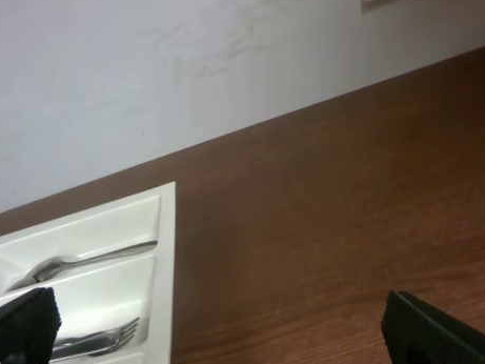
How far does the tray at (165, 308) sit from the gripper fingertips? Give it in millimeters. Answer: 183
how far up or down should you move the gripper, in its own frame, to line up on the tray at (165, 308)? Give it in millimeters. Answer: down by 127
